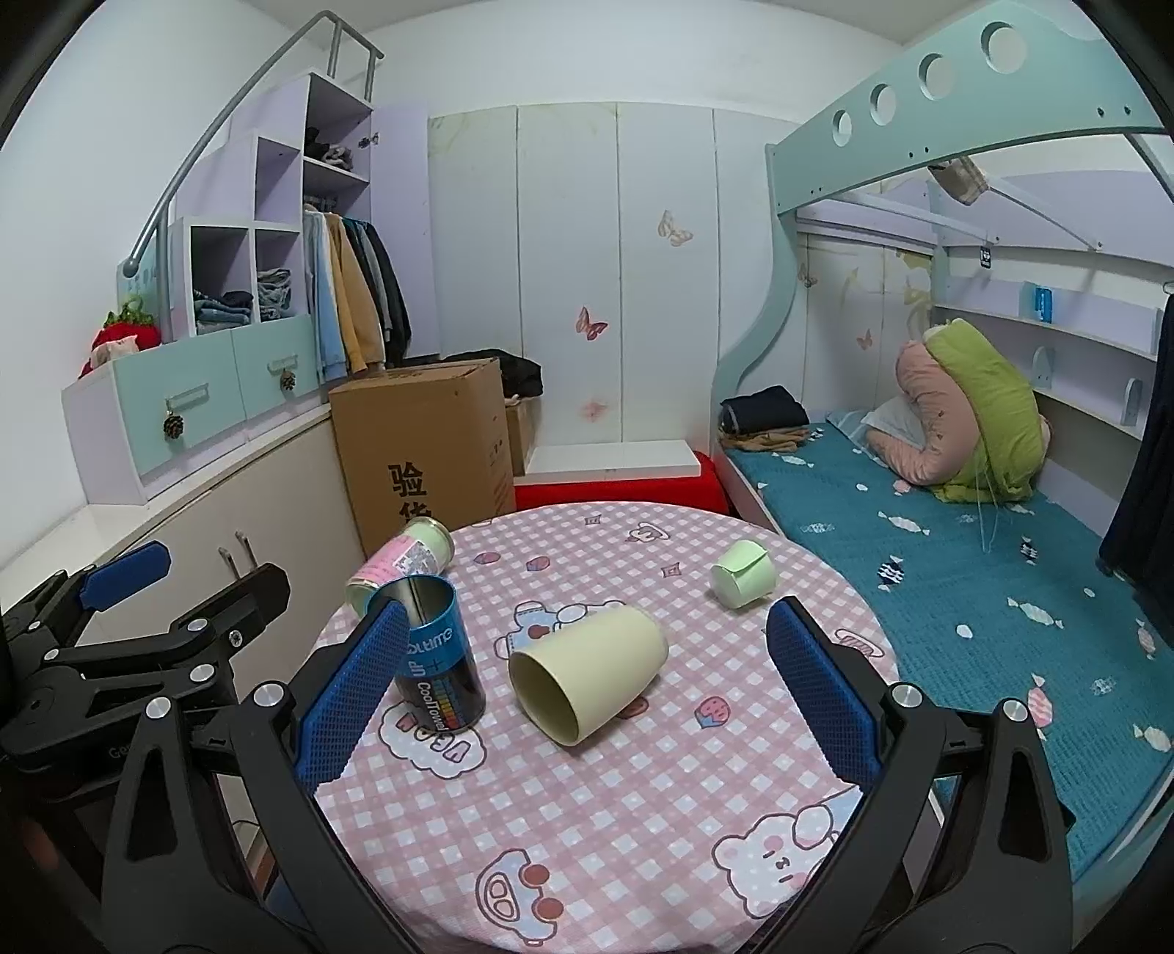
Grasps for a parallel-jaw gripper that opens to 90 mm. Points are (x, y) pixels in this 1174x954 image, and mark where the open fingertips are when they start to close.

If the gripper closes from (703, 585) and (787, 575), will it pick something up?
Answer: Yes

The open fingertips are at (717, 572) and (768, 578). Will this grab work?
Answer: No

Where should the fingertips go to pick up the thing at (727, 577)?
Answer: [[700, 570], [784, 580]]

